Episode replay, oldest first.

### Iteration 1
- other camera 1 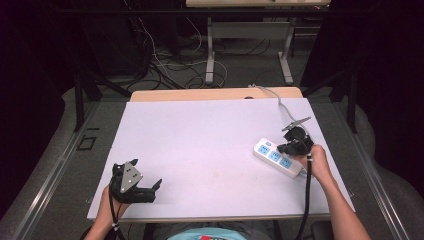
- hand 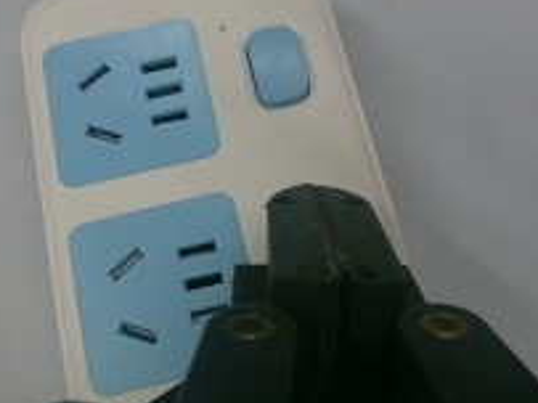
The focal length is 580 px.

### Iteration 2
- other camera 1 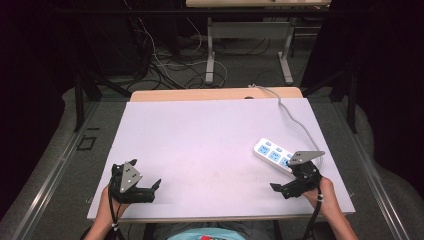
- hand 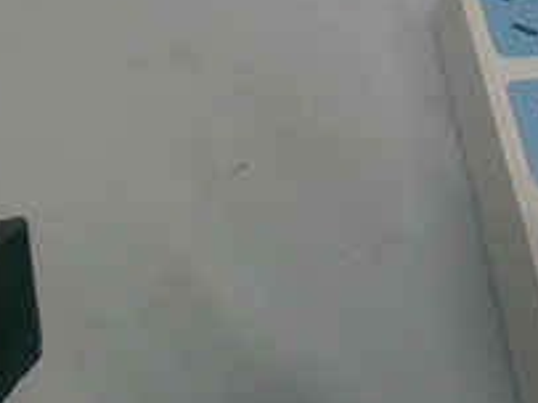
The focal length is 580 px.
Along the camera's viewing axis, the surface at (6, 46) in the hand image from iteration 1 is 0.161 meters out.
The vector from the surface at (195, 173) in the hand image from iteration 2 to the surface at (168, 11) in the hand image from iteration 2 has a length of 0.070 meters.
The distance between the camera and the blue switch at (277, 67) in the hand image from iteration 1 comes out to 0.123 meters.
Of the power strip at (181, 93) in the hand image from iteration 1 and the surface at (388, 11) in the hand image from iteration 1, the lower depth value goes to the power strip at (181, 93) in the hand image from iteration 1.
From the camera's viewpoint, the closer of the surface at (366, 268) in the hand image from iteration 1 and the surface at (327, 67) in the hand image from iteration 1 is the surface at (366, 268) in the hand image from iteration 1.
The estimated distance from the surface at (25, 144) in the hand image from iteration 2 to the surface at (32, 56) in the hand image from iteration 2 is 0.037 meters.
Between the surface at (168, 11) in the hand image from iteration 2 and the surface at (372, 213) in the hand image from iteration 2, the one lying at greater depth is the surface at (168, 11) in the hand image from iteration 2.
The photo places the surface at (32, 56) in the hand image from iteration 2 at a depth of 0.205 meters.
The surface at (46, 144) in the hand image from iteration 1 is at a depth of 0.121 meters.
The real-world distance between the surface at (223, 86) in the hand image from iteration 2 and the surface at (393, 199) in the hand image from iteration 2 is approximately 0.069 meters.
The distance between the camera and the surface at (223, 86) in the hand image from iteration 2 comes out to 0.197 meters.
